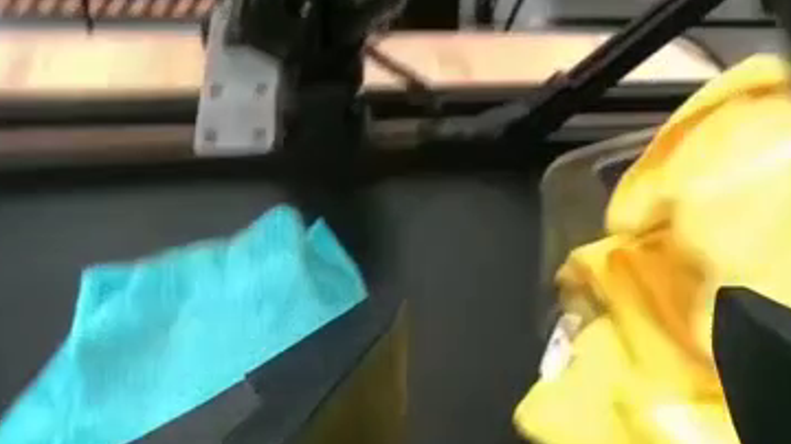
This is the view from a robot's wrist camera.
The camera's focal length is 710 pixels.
Nudging the turquoise microfiber towel at x=194, y=313 so it sits further from the image's vertical centre line means moving it which way, right or left?
left

Where, left or right, would the turquoise microfiber towel at x=194, y=313 be in a top-bottom flipped copy of the picture?
left

